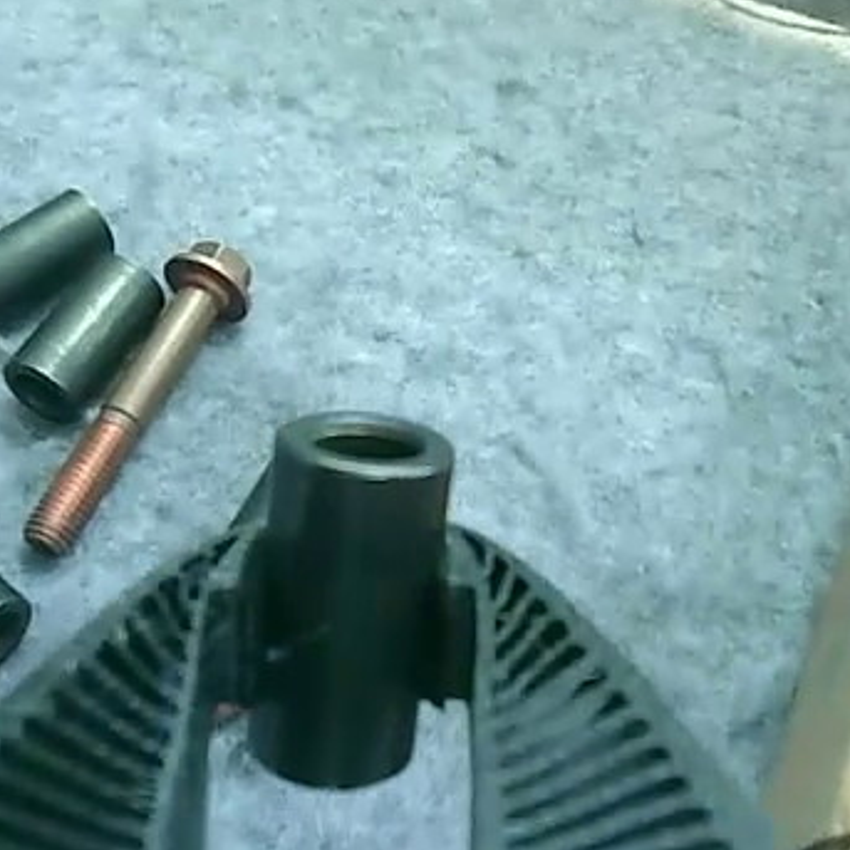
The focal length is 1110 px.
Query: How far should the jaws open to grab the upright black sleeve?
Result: 2 centimetres
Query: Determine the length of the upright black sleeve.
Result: 4 centimetres
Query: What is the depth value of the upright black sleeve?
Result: 11 centimetres
